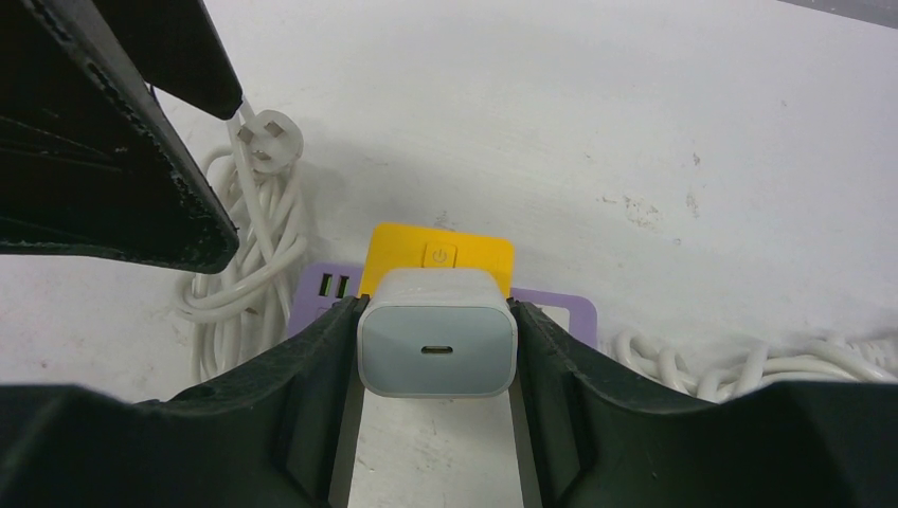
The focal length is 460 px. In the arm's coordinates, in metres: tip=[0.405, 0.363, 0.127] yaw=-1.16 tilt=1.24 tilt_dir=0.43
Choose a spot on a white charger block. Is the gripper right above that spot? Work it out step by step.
White charger block: pixel (437, 327)
Where the gripper would land: (436, 309)
Offset right in the image ≈ 0.002 m
Offset up in the image ≈ -0.013 m
Image right, in the arm's axes = (cos(yaw), sin(yaw)) = (cos(-1.16), sin(-1.16)) = (0.399, -0.917)
Image up, in the arm's axes = (-sin(yaw), cos(yaw)) = (0.917, 0.399)
Move = offset right * image right + offset up * image up = 0.002 * (0.399, -0.917) + (-0.013) * (0.917, 0.399) = (-0.011, -0.007) m
New position = tip + move = (0.405, 0.363) + (-0.011, -0.007) = (0.394, 0.356) m
Distance to move = sqrt((-0.011)^2 + (-0.007)^2) = 0.013 m
Lined up (within 0.02 m)? 0.013 < 0.02, so yes
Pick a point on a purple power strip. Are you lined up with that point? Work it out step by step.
Purple power strip: pixel (316, 296)
Where the gripper would land: (436, 309)
Offset right in the image ≈ -0.072 m
Offset up in the image ≈ 0.031 m
Image right, in the arm's axes = (cos(yaw), sin(yaw)) = (cos(-1.16), sin(-1.16)) = (0.399, -0.917)
Image up, in the arm's axes = (-sin(yaw), cos(yaw)) = (0.917, 0.399)
Move = offset right * image right + offset up * image up = -0.072 * (0.399, -0.917) + 0.031 * (0.917, 0.399) = (0.000, 0.078) m
New position = tip + move = (0.405, 0.363) + (0.000, 0.078) = (0.405, 0.441) m
Distance to move = sqrt(0.000^2 + 0.078^2) = 0.078 m
Lined up (within 0.02 m)? 0.078 >= 0.02, so no
